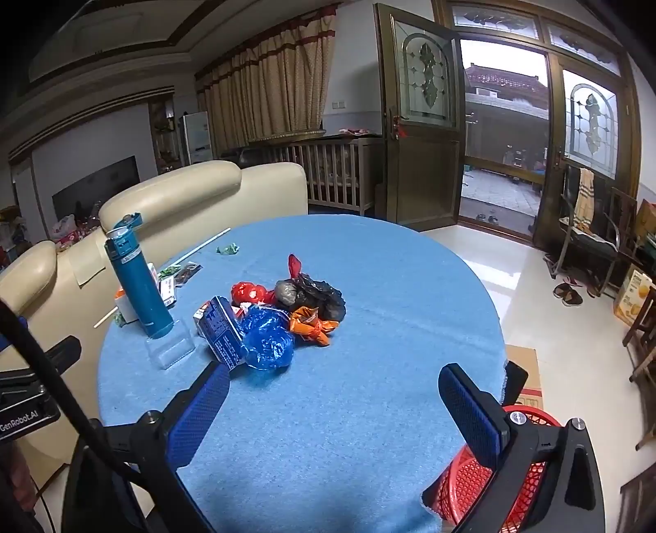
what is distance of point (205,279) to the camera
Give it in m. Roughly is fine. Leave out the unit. 0.6
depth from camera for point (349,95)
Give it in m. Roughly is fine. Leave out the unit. 2.2
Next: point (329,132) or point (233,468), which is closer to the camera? point (233,468)
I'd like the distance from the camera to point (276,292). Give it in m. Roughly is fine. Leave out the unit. 0.4
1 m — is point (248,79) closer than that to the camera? No
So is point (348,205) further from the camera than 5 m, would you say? No
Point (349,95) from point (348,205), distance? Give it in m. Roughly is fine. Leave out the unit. 1.4
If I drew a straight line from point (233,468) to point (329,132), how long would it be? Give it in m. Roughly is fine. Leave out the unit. 3.1
